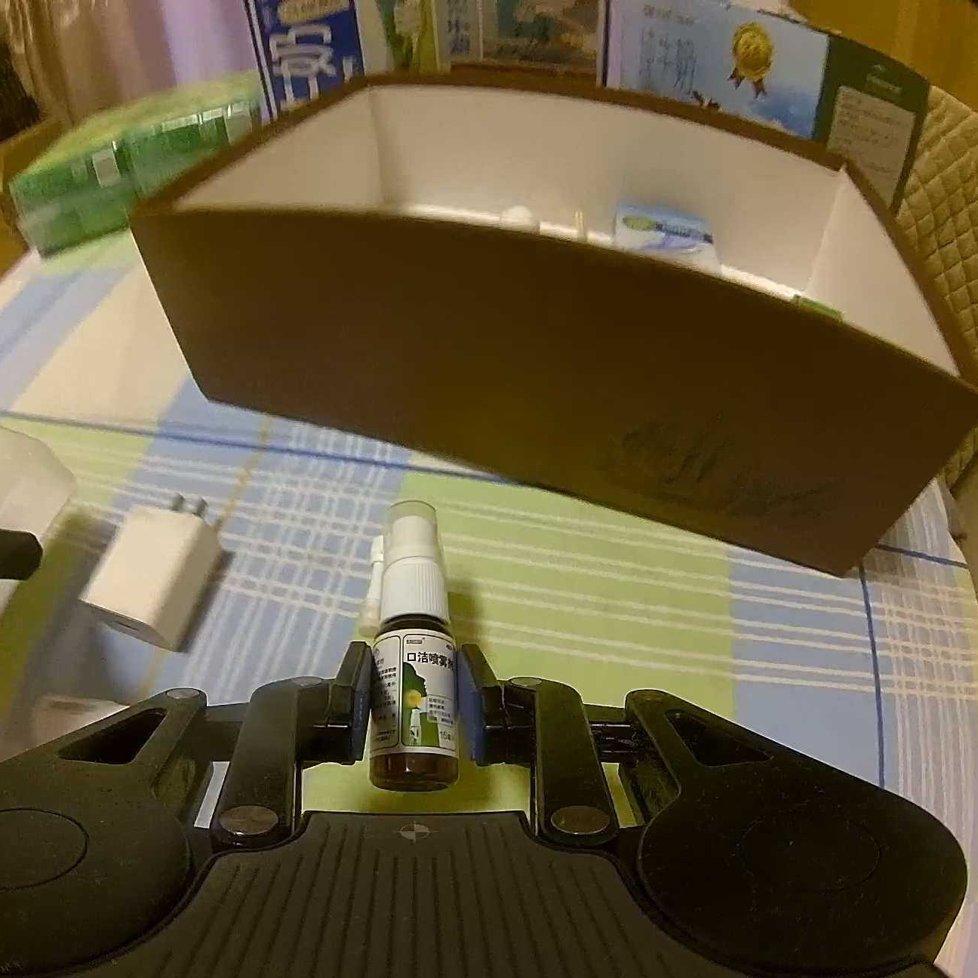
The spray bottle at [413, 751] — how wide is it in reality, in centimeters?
2.0 cm
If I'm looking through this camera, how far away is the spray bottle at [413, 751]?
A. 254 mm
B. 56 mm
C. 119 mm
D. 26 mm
C.
